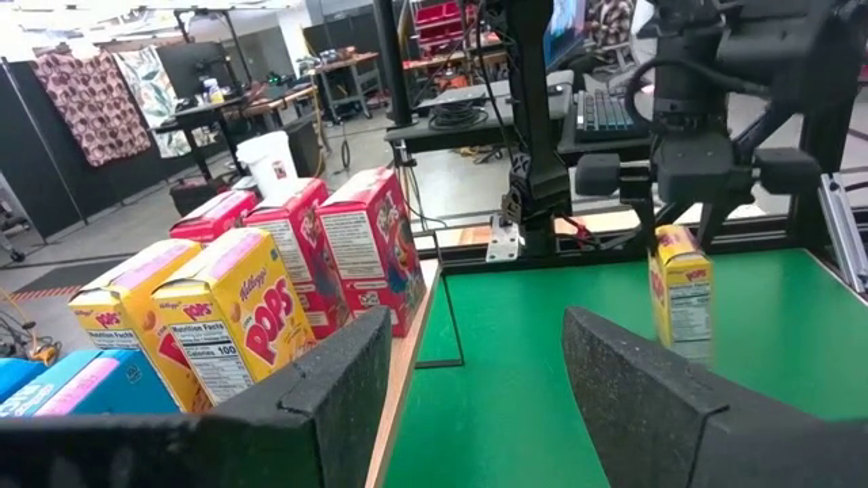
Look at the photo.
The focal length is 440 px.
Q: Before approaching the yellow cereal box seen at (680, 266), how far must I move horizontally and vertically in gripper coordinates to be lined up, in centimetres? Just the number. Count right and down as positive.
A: [20.8, 9.5]
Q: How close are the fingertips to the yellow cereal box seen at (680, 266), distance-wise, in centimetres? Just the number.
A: 35.5
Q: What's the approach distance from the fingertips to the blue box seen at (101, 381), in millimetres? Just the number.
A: 50
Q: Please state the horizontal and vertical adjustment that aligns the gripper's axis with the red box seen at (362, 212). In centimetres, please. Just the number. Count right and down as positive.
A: [-6.4, 2.7]
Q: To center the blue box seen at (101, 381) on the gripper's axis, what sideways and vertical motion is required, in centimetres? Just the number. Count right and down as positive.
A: [-14.7, 5.6]
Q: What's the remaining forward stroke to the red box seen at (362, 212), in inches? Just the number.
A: 8.0
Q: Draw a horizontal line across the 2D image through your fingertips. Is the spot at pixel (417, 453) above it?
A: no
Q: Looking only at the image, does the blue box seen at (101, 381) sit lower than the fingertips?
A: yes
